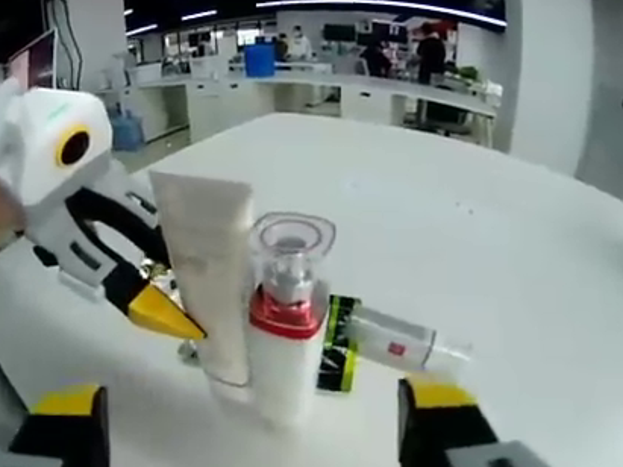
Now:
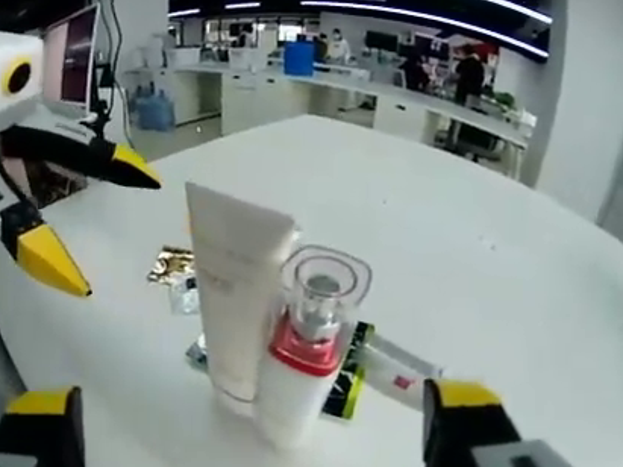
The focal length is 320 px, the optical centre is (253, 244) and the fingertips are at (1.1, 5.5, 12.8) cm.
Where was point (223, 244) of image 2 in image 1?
[187, 222]
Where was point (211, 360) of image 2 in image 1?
[201, 352]
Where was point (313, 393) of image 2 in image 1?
[301, 361]
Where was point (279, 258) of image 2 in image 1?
[243, 226]
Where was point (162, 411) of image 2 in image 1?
[161, 411]
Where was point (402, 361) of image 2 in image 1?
[394, 328]
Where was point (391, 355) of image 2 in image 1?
[382, 324]
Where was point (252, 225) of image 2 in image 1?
[212, 197]
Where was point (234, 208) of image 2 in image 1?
[192, 184]
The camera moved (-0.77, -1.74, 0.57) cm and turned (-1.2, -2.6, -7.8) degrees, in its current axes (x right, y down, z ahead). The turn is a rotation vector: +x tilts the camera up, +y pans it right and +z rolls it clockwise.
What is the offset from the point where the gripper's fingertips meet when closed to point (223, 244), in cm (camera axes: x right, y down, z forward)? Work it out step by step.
Match in image 1: (187, 222)
Lens distortion: small
With the camera's turn undone = (187, 222) rotated by (1.2, 2.6, 7.8) degrees = (206, 208)
Parallax in y = 208 − 244 = -36 px
Pixels from centre = 208 − 244 = -36 px
Depth = (focal length × move down − pixels from centre × move ahead) ÷ parallax = (320 × (-1.74) − (-36) × 0.57) ÷ (-36) = (-556.8 − (-20.52)) ÷ (-36) = -536.28 ÷ (-36) = 14.9 cm
Right of the camera = (x − centre x) × depth ÷ focal length = (223 − 253) × 14.9 ÷ 320 = -1.4 cm
Down from the camera = (y − centre y) × depth ÷ focal length = (244 − 244) × 14.9 ÷ 320 = 0.0 cm
From the fingertips = (right, down, depth) − fingertips = (-1.4, 0.0, 14.9) − (1.1, 5.5, 12.8) = (-2.5, -5.5, 2.1) cm
Would closing now pinch that exact spot? no
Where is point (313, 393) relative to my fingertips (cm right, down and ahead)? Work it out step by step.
Match in image 1: (301, 361)
Lens distortion: too large to triangulate
Depth by eye ≈ 15.6 cm
Right of the camera ≈ 3.2 cm
Down from the camera ≈ 8.0 cm
From the fingertips = (right, down, depth) − fingertips = (3.2, 8.0, 15.6) − (1.1, 5.5, 12.8) = (2.1, 2.5, 2.8) cm
Would closing now pinch that exact spot? no
